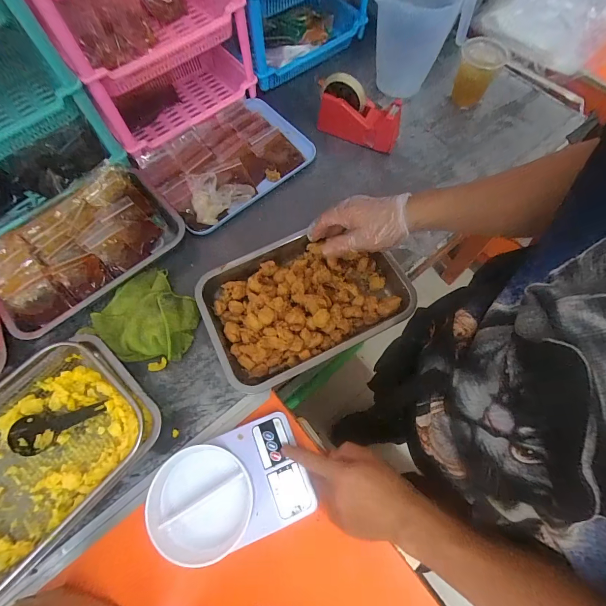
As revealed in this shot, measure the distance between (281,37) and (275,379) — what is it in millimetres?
689

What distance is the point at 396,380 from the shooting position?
1384 mm

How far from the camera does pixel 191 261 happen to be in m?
0.600

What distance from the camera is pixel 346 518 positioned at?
0.407m

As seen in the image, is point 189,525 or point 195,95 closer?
point 189,525

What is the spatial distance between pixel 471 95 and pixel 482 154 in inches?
6.21

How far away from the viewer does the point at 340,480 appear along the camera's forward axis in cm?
41.1

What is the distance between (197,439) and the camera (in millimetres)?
498

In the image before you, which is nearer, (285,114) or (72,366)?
(72,366)

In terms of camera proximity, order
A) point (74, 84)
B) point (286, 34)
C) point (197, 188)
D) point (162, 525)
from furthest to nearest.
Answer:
point (286, 34), point (197, 188), point (74, 84), point (162, 525)

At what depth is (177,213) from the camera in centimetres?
60.1

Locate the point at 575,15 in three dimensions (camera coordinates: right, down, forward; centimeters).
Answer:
(64.2, -67.8, 79.9)

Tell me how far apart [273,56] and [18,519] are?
91.9 cm

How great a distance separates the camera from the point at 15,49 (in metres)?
0.507

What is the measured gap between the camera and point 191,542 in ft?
1.365

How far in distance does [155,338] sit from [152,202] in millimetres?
281

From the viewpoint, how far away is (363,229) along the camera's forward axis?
0.457m

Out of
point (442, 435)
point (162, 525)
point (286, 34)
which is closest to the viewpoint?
point (442, 435)

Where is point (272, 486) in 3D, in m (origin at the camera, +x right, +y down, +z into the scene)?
(-0.041, 0.249, 0.460)

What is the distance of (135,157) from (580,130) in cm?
89.1

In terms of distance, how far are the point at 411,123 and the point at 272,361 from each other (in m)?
0.572

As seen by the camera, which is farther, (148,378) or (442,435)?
(148,378)

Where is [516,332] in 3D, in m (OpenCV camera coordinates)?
(0.163, 0.023, 0.259)
